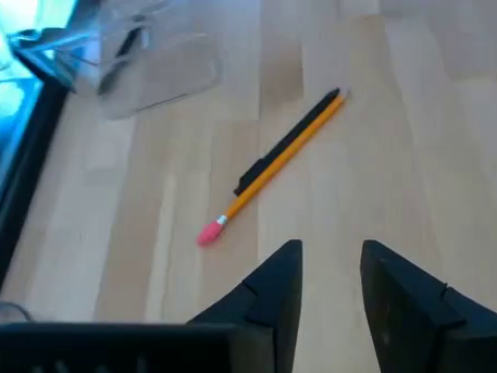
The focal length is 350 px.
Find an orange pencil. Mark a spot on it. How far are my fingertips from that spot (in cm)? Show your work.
Where the fingertips would meet: pixel (333, 258), depth: about 11.0 cm
Orange pencil: pixel (212, 231), depth: about 30.0 cm
Ahead = object depth - fingertip depth = 30.0 - 11.0 = 19.0 cm
Right of the fingertips: about -8.5 cm
Down from the fingertips: about 1.0 cm
Straight-line distance = sqrt(ahead^2 + right^2 + down^2) = sqrt(19.0^2 + (-8.5)^2 + 1.0^2) = 20.8 cm
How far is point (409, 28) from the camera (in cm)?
37.2
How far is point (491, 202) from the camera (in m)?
0.273
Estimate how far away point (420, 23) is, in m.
0.373
